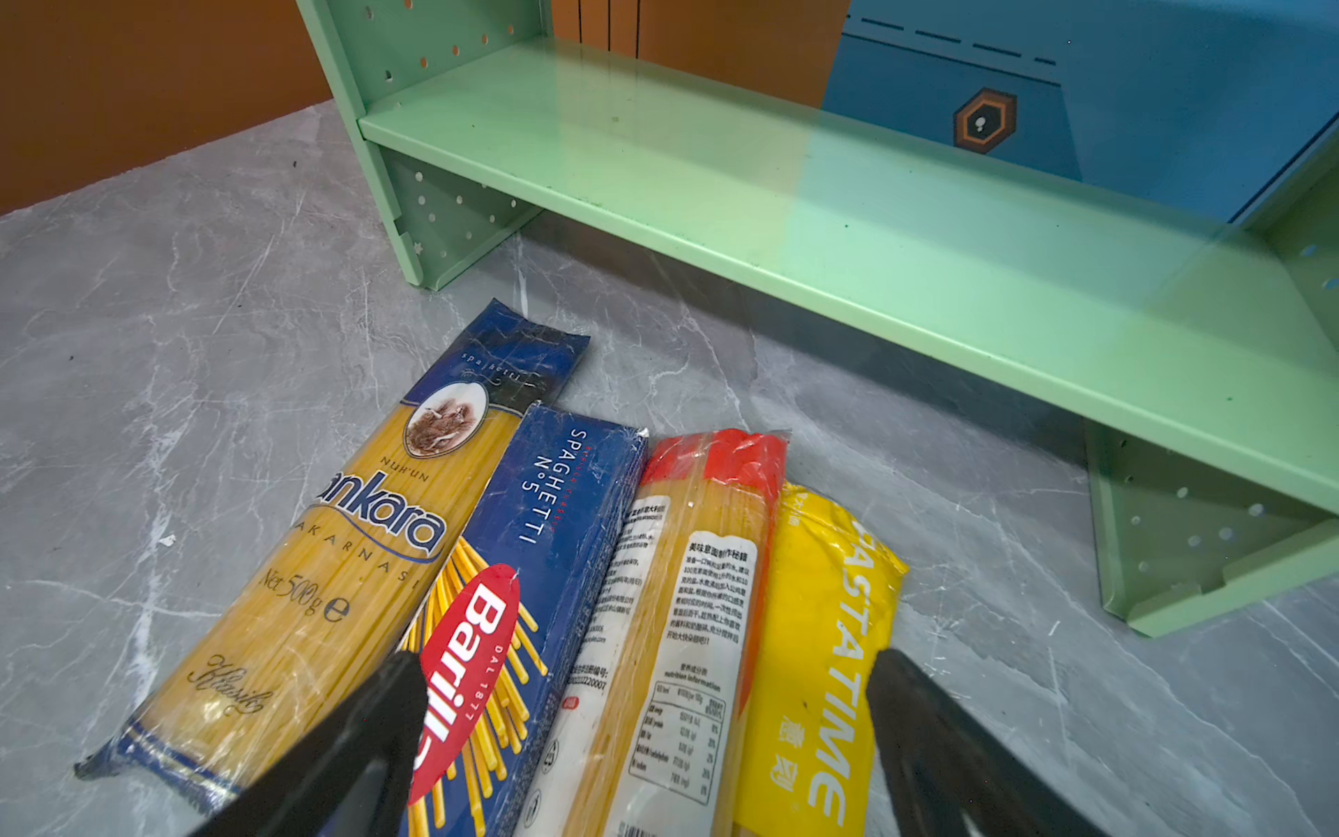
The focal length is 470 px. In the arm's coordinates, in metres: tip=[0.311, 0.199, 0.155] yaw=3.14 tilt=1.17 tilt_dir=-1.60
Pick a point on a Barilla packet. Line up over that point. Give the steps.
Barilla packet: pixel (504, 614)
Going straight down, the gripper lands at: (632, 743)
Error right in the image ≈ -0.055 m
Error up in the image ≈ 0.044 m
Image right, in the arm's axes = (cos(yaw), sin(yaw)) = (cos(3.14), sin(3.14)) = (-1.000, 0.002)
Image up, in the arm's axes = (-sin(yaw), cos(yaw)) = (-0.002, -1.000)
Move = error right * image right + error up * image up = -0.055 * (-1.000, 0.002) + 0.044 * (-0.002, -1.000) = (0.055, -0.044) m
Goal = tip + move = (0.311, 0.199) + (0.055, -0.044) = (0.366, 0.155) m
Distance to move = sqrt(0.055^2 + (-0.044)^2) = 0.070 m
Lined up to begin with (within 0.02 m)? 0.070 >= 0.02, so no
